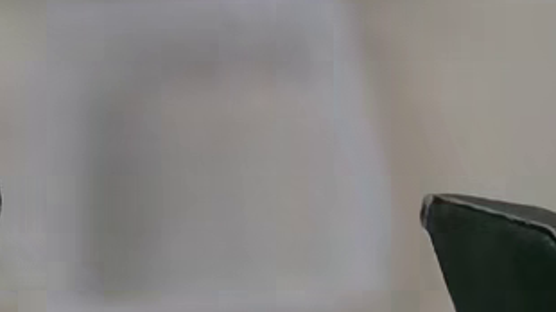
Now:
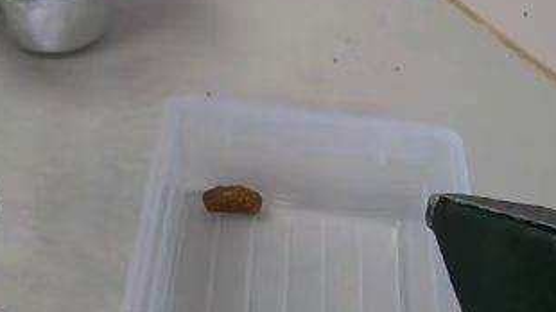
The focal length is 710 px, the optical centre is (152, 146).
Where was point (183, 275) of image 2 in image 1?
[83, 181]
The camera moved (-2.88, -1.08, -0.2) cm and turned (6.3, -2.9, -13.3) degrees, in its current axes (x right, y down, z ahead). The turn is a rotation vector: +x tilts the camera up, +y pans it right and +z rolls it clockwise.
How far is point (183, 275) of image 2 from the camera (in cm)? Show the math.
Match in image 1: (83, 181)
Lens distortion: small
Without the rotation = (83, 181) rotated by (-6.3, 2.9, 13.3) degrees = (103, 246)
Parallax in x = 103 - 183 = -80 px
Pixels from centre = 103 - 152 = -49 px
Depth = (focal length · move right - pixels from centre · move ahead) / parallax = (710 · (-2.88) - (-49) · (-0.2)) / (-80) = (-2044.8 - 9.8) / (-80) = -2054.6 / (-80) = 25.7 cm
